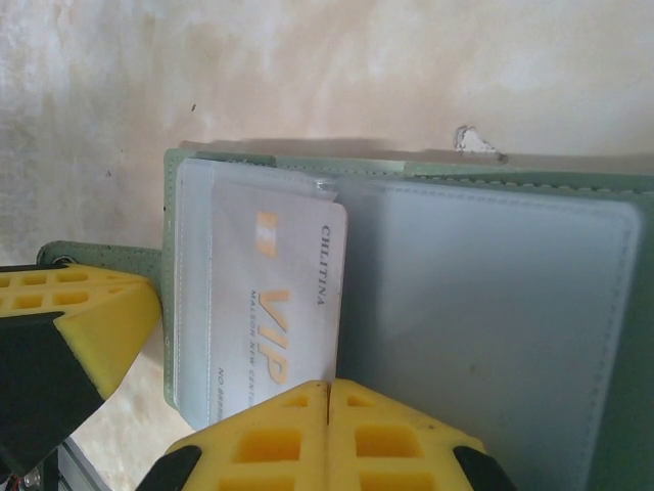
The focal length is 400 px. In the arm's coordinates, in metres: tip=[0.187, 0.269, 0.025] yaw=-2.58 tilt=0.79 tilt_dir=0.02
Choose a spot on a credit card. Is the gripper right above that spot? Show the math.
Credit card: pixel (278, 246)
Going straight down, the gripper lands at: (369, 381)
Offset right in the picture ≈ -0.015 m
Offset up in the picture ≈ 0.036 m
Picture right, in the arm's axes = (cos(yaw), sin(yaw)) = (cos(-2.58), sin(-2.58)) = (-0.846, -0.533)
Picture up, in the arm's axes = (-sin(yaw), cos(yaw)) = (0.533, -0.846)
Move = offset right * picture right + offset up * picture up = -0.015 * (-0.846, -0.533) + 0.036 * (0.533, -0.846) = (0.032, -0.022) m
New position = tip + move = (0.187, 0.269) + (0.032, -0.022) = (0.219, 0.247) m
Distance to move = sqrt(0.032^2 + (-0.022)^2) = 0.039 m
Lined up (within 0.02 m)? 0.039 >= 0.02, so no
